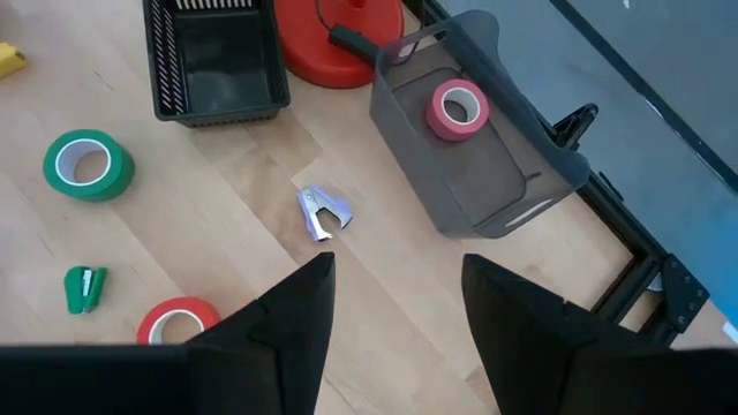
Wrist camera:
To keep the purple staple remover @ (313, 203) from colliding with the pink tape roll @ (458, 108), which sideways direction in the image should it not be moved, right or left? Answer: right
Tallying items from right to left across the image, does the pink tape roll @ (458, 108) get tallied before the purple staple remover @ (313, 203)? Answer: yes
